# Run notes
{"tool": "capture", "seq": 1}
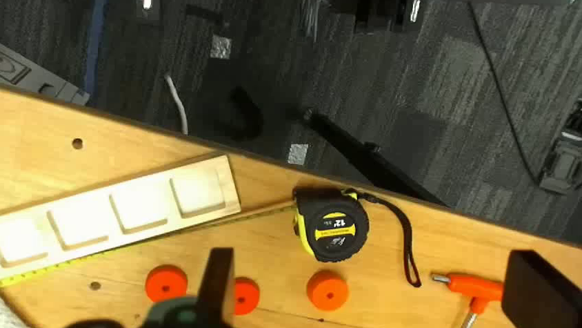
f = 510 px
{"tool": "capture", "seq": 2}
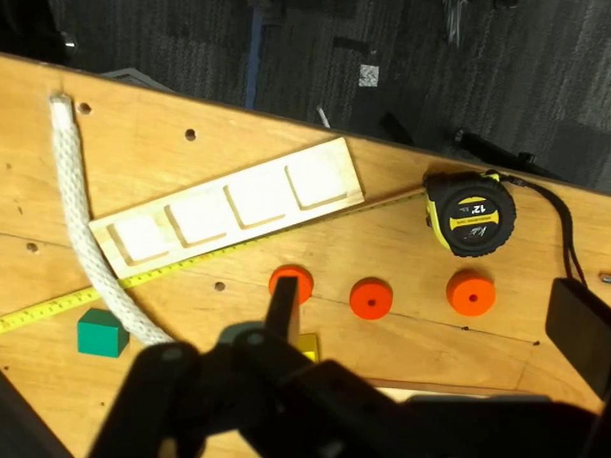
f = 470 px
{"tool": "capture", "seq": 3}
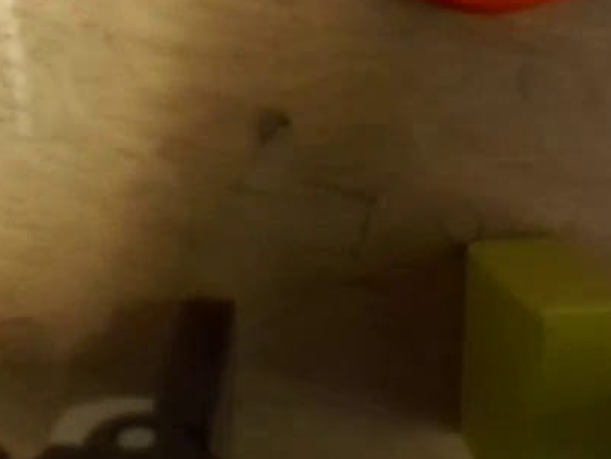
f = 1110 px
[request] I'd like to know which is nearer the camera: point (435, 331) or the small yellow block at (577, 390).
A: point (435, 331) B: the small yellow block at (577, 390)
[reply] B
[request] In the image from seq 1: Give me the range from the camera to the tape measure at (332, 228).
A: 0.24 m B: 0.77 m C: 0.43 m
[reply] C
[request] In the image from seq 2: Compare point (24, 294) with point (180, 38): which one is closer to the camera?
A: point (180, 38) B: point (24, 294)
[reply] B
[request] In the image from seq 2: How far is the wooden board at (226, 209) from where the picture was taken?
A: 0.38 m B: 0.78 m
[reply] A
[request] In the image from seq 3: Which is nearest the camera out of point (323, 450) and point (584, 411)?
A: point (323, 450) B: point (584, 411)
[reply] B
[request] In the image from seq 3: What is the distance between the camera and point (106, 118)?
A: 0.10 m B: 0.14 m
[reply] B
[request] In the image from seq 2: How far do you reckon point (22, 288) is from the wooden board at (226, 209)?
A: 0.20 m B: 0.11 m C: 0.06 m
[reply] A
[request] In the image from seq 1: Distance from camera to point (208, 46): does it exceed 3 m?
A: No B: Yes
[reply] A
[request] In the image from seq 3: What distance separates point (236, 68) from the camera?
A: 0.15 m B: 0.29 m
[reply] A
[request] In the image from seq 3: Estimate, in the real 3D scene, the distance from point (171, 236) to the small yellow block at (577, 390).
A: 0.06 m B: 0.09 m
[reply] A
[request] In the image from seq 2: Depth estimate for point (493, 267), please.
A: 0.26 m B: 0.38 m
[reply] B
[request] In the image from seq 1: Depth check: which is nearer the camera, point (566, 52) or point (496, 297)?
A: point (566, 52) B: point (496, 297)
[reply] B
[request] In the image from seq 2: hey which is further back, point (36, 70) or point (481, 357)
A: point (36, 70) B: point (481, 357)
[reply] B
